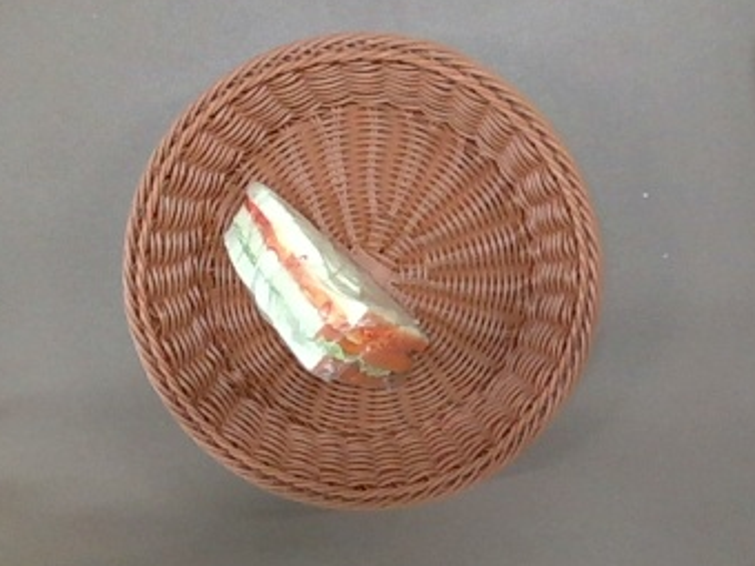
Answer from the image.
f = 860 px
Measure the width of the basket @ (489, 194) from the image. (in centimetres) I'd say 29.1 centimetres.
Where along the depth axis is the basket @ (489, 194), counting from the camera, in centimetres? 55.7 centimetres, roughly.
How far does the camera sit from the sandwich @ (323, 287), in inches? It's roughly 18.7 inches from the lens.
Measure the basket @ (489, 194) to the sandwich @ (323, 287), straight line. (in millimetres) It comes to 146 millimetres.
